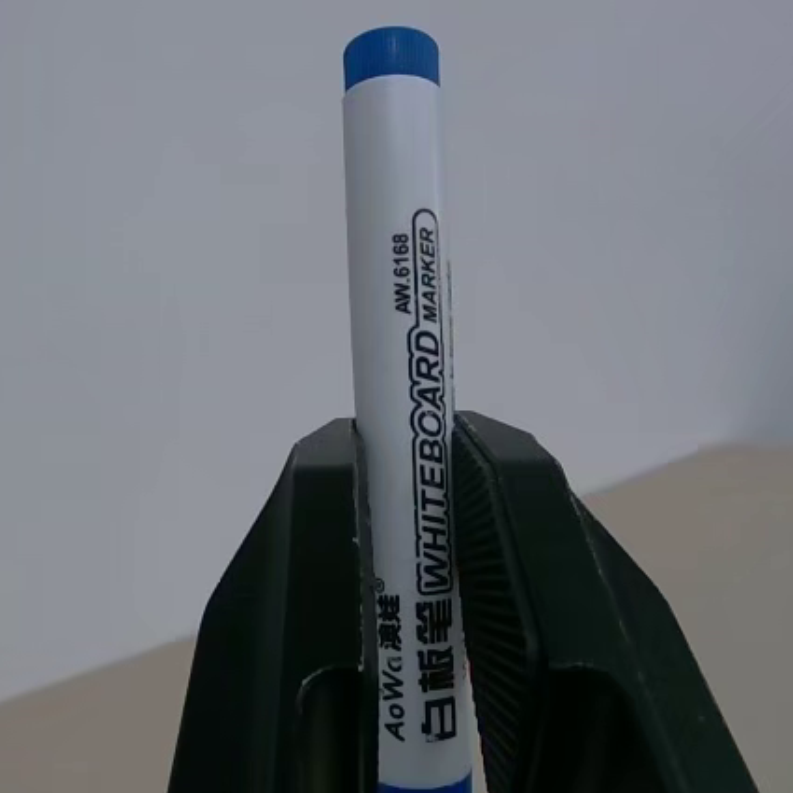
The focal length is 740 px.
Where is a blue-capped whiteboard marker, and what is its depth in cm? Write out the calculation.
Position in the image: (405, 467)
Endpoints: (358, 428), (454, 422)
Apparent span = √((454 - 358)² + (428 - 422)²) = 96 px
Actual span ≈ 1.2 cm
Depth = focal length · actual span / apparent span = 740 · 1.2 / 96 = 9.2 cm
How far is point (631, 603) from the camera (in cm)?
6.3
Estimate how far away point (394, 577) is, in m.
0.088
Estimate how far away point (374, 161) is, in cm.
9.2
